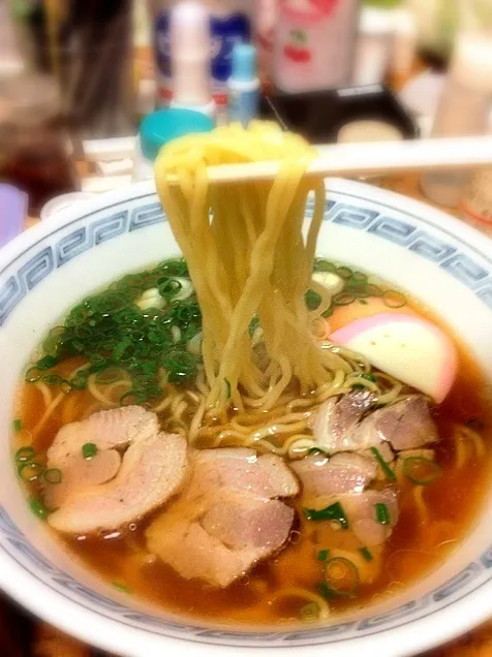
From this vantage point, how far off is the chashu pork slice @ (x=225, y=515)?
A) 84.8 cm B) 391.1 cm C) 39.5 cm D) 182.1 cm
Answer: C
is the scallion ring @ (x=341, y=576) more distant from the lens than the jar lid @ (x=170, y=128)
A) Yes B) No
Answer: B
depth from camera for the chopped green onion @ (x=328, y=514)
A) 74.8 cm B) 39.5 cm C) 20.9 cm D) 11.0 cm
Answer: B
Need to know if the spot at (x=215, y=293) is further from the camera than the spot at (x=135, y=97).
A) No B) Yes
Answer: A
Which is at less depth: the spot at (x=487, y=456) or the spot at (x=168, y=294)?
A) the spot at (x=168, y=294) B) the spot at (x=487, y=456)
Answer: B
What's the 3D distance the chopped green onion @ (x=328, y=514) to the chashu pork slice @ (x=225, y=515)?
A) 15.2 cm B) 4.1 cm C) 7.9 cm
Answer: B
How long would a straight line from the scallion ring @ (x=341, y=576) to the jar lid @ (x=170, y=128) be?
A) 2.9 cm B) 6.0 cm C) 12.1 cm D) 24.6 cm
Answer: D
